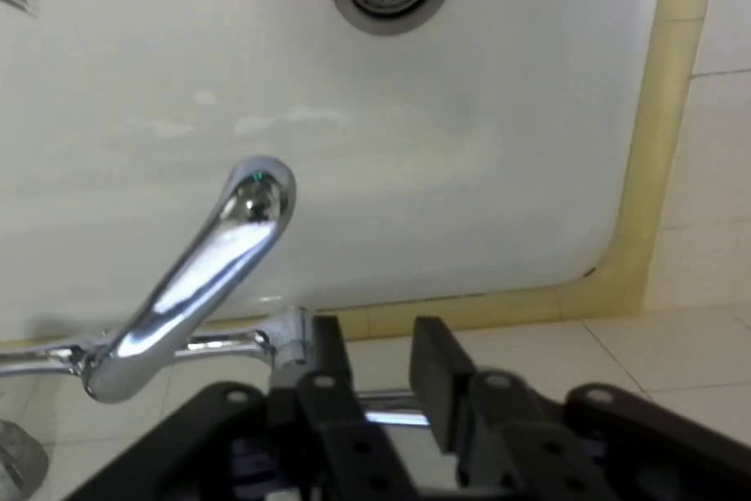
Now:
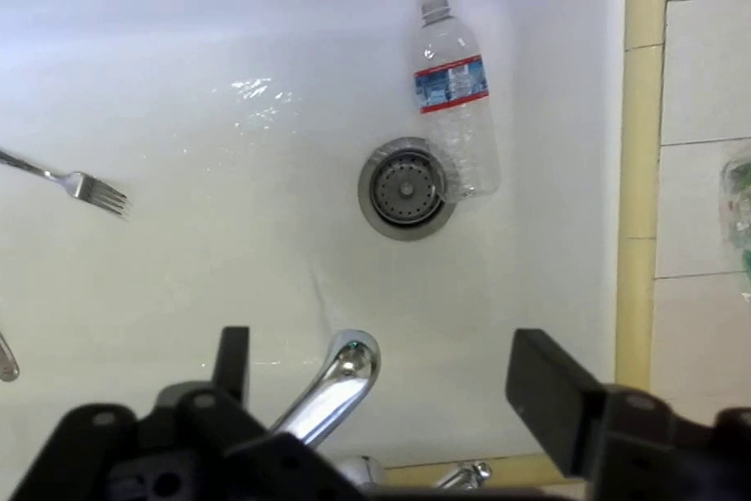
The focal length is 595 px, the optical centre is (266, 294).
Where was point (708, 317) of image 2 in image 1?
[749, 128]
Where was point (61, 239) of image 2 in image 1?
out of view
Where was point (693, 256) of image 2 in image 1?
[748, 45]
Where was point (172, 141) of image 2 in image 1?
out of view
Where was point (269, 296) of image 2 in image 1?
[220, 112]
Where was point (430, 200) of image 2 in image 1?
out of view
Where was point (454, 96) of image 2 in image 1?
out of view
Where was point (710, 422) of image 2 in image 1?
[725, 255]
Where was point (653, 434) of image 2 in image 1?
on the gripper
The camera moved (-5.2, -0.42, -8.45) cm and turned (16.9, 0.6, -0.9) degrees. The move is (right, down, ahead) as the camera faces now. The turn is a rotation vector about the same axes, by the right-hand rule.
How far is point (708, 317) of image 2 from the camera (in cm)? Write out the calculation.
In image 1: (749, 128)
Lens distortion: small
Without the rotation = (749, 128) rotated by (-16.9, -0.6, 0.9) degrees = (723, 315)
Disparity in x = 723 - 708 = 15 px
Pixels from centre = 723 - 266 = 457 px
Depth = (focal length * move right - pixels from centre * move ahead) / disparity = (595 * (-5.2) - 457 * (-8.45)) / 15 = (-3094 - (-3861.65)) / 15 = 767.65 / 15 = 51.2 cm
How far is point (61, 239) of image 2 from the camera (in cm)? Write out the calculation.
In image 1: out of view, so can't triangulate
Depth by eye: about 65.5 cm
